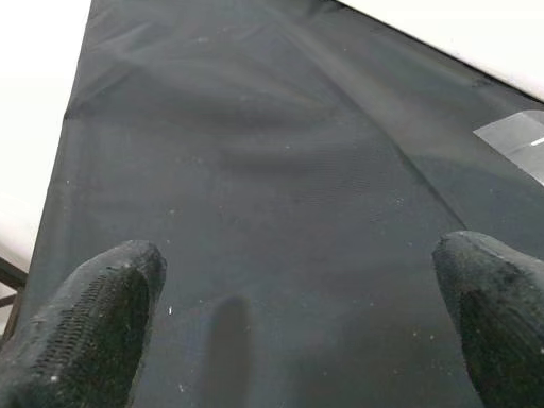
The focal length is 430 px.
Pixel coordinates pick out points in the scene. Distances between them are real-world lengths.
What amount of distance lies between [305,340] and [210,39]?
266mm

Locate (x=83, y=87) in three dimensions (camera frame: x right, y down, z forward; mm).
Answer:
(-148, -91, 340)

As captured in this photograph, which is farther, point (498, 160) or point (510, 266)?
point (498, 160)

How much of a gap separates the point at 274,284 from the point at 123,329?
0.098m

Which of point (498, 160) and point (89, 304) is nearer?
point (89, 304)

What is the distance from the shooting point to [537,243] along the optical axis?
5.66 inches

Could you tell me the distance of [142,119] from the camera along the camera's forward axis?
28.1 cm

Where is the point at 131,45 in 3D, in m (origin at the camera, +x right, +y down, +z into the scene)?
(-0.123, -0.139, 0.381)

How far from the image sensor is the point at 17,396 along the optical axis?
56 millimetres

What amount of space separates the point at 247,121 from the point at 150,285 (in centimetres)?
16.8

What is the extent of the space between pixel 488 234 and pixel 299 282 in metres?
0.070

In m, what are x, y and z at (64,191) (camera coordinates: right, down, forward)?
(-0.117, -0.007, 0.244)

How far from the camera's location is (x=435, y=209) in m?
0.168

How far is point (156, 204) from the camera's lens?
22.1 cm

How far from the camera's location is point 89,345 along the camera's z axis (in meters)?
0.065

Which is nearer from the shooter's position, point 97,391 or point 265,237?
point 97,391

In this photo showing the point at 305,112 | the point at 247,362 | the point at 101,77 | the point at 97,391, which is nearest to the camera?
the point at 97,391

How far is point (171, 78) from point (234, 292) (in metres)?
0.196

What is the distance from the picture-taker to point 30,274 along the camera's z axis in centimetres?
20.3

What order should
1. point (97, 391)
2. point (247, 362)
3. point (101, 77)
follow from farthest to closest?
point (101, 77), point (247, 362), point (97, 391)

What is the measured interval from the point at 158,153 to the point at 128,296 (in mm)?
181

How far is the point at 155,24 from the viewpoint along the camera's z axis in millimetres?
403

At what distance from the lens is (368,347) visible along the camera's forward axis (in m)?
0.139
